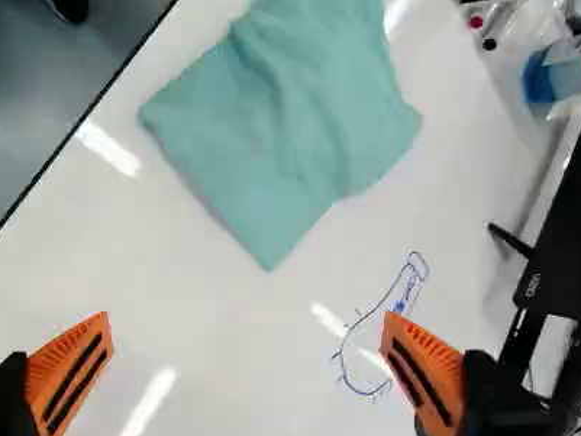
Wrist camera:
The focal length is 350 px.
the folded green towel at (293, 109) camera range: 11.2 inches
the surface at (397, 181) camera range: 15.4 inches
the surface at (248, 78) camera range: 10.3 inches
the surface at (257, 403) camera range: 11.1 inches
